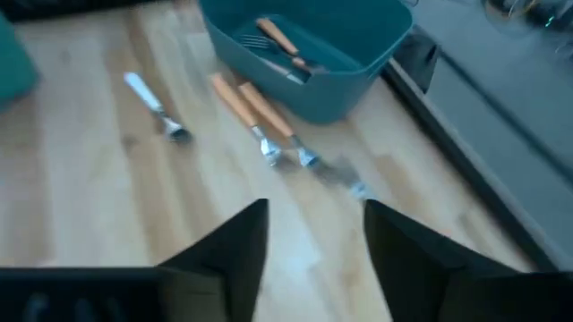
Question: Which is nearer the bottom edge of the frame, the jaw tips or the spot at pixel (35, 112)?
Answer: the jaw tips

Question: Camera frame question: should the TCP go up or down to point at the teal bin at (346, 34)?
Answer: up

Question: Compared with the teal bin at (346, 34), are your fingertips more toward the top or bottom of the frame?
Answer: bottom

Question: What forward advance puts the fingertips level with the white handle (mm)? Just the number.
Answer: 339

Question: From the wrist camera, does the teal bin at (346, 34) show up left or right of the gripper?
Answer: right

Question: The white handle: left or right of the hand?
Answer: left

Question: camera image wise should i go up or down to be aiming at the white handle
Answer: up

